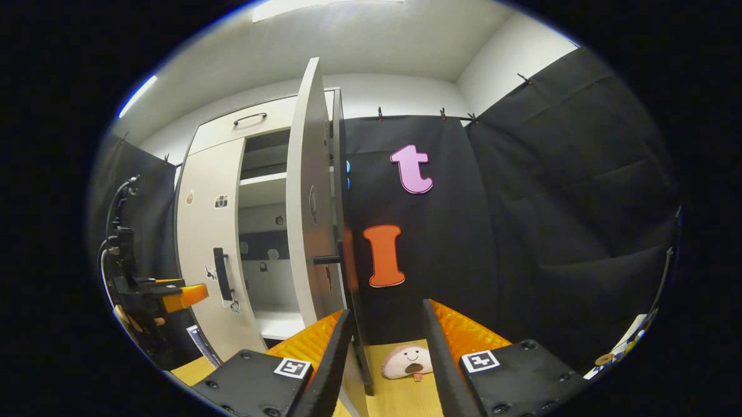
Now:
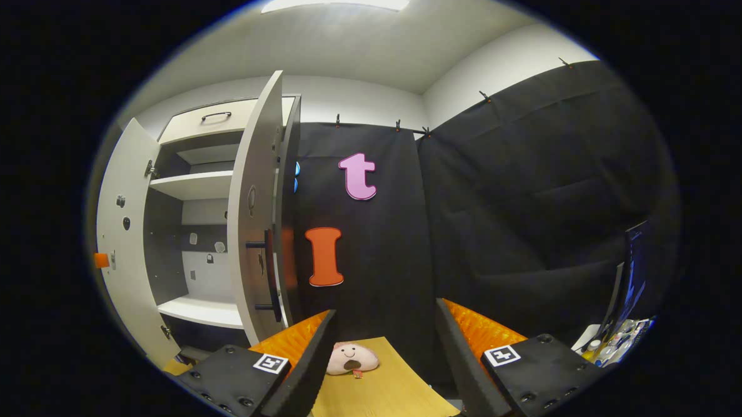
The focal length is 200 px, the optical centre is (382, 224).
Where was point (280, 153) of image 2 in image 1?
[332, 149]
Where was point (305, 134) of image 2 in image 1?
[349, 130]
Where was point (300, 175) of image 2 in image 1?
[352, 173]
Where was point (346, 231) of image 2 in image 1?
[406, 227]
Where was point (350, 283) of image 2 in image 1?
[411, 282]
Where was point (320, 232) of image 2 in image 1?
[378, 230]
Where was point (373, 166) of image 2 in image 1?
[426, 157]
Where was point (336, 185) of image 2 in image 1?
[390, 180]
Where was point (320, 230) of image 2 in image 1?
[379, 228]
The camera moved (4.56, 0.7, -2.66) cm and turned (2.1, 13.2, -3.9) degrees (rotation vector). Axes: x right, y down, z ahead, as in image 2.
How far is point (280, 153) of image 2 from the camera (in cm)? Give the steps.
Match in image 1: (332, 149)
Lens distortion: too large to triangulate
Estimated depth ≈ 31.0 cm
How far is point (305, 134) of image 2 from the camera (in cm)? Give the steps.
Match in image 1: (349, 130)
Lens distortion: too large to triangulate
Estimated depth ≈ 60.0 cm
